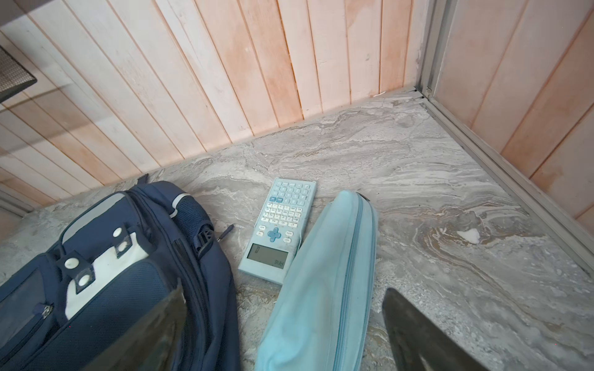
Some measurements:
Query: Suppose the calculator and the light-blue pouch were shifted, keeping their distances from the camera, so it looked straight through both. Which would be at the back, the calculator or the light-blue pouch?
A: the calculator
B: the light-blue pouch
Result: A: the calculator
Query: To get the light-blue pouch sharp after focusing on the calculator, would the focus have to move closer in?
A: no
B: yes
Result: B: yes
